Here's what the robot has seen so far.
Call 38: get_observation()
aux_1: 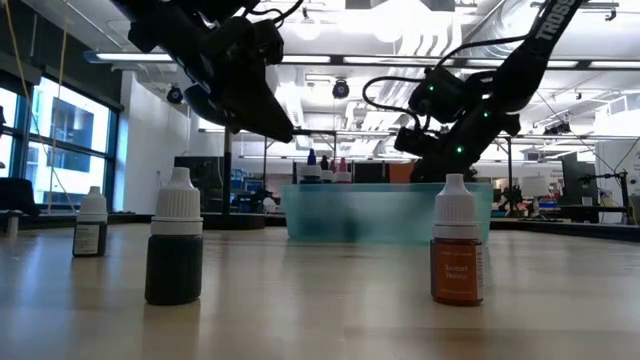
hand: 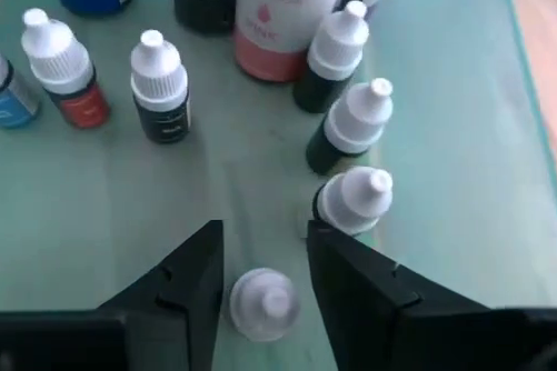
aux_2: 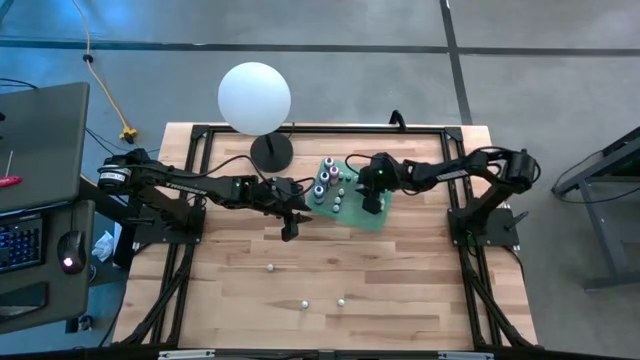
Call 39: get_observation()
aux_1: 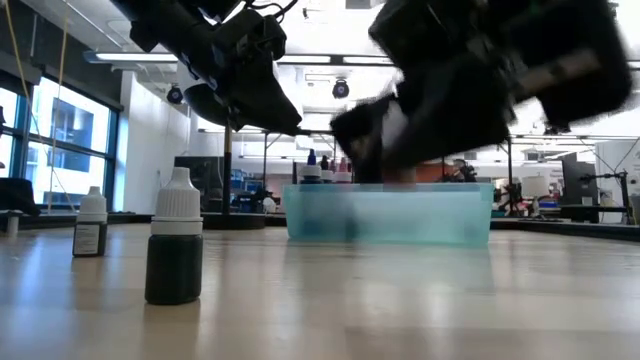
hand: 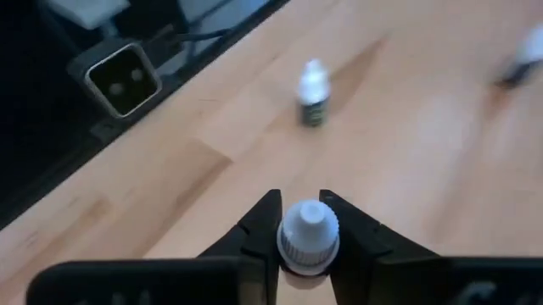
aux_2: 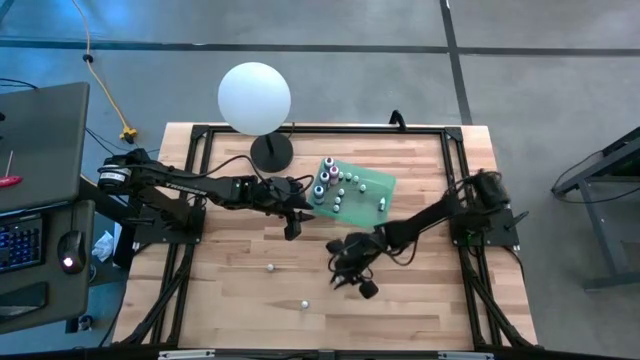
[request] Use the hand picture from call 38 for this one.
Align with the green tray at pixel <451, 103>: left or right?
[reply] Right
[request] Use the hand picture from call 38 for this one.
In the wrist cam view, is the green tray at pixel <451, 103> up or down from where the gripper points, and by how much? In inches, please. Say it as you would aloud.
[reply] Up by one inch
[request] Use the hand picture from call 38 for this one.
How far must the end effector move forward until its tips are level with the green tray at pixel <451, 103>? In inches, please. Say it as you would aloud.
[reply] Three inches
